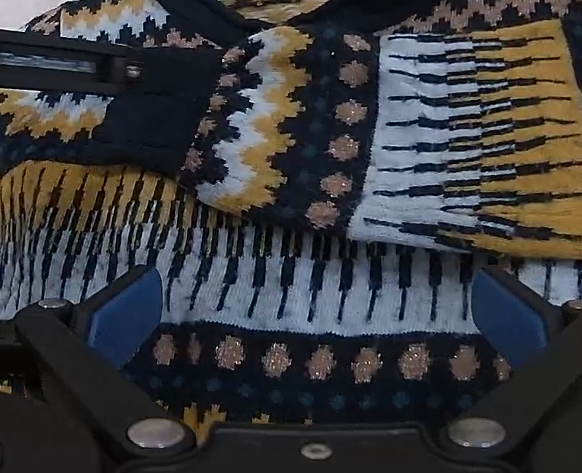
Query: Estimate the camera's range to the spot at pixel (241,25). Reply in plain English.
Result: 10.2 inches, roughly.
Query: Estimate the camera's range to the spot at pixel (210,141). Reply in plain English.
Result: 9.2 inches, roughly.
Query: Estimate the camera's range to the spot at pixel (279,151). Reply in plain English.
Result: 8.7 inches, roughly.
